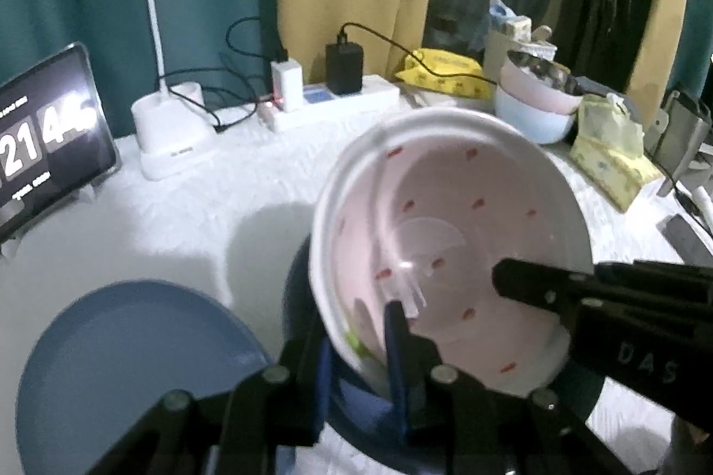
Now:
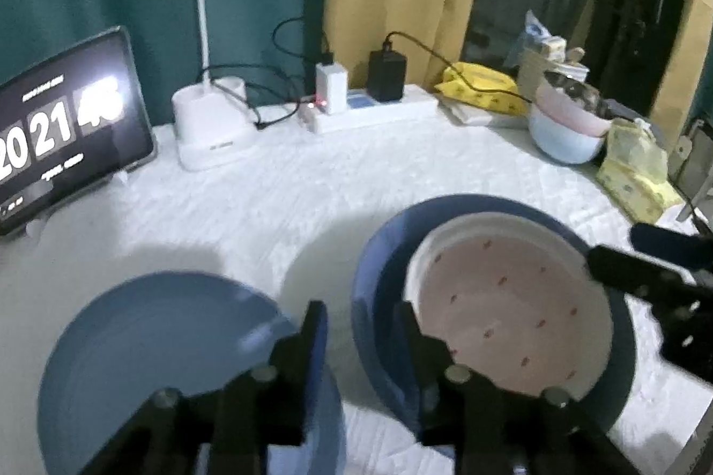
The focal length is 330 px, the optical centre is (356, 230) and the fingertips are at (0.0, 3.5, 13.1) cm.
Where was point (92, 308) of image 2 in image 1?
[60, 322]
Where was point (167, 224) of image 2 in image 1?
[130, 235]
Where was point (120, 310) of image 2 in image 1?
[86, 322]
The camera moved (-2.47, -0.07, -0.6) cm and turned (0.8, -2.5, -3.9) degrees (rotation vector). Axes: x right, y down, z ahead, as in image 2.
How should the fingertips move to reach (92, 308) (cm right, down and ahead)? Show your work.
Match in image 1: (60, 322)
Lens distortion: too large to triangulate
Estimated depth ≈ 16.5 cm
Right of the camera ≈ -17.9 cm
Down from the camera ≈ 5.3 cm
Offset = (right, down, depth) − fingertips = (-17.9, 5.3, 16.5) − (0.0, 3.5, 13.1) = (-17.9, 1.8, 3.4) cm
Would closing now pinch that exact spot? no
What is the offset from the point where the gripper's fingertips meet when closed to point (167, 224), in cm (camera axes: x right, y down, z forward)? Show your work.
Match in image 1: (130, 235)
Lens distortion: too large to triangulate
Estimated depth ≈ 27.8 cm
Right of the camera ≈ -18.1 cm
Down from the camera ≈ -0.5 cm
Offset = (right, down, depth) − fingertips = (-18.1, -0.5, 27.8) − (0.0, 3.5, 13.1) = (-18.1, -4.0, 14.7) cm
Would closing now pinch that exact spot? no
